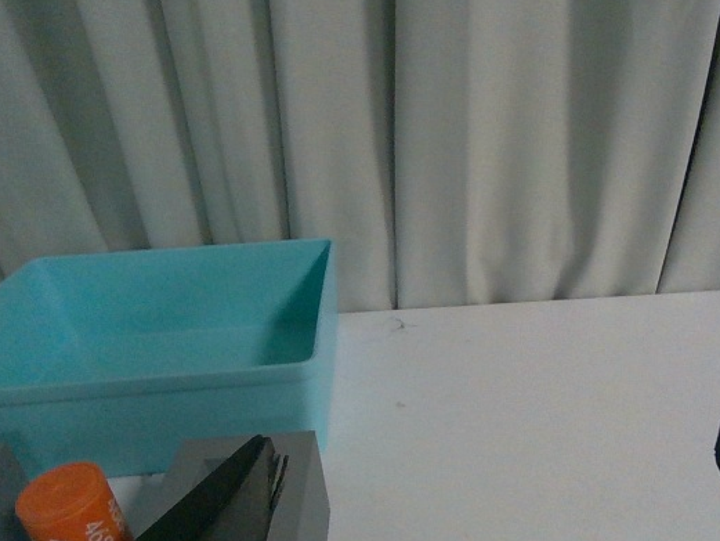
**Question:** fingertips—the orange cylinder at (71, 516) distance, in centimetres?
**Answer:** 31.3 cm.

